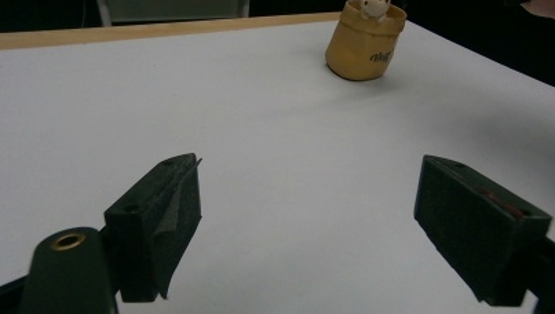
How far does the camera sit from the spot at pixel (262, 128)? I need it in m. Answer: About 0.283 m from the camera.
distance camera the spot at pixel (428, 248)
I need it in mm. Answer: Roughly 209 mm from the viewpoint.
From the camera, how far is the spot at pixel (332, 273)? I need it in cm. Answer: It's roughly 18.5 cm from the lens.
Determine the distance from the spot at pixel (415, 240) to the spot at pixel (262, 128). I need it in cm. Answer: The distance is about 15.9 cm.
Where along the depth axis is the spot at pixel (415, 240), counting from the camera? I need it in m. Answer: The camera is 0.213 m from the spot at pixel (415, 240).
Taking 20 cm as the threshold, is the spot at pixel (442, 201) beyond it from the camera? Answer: nope
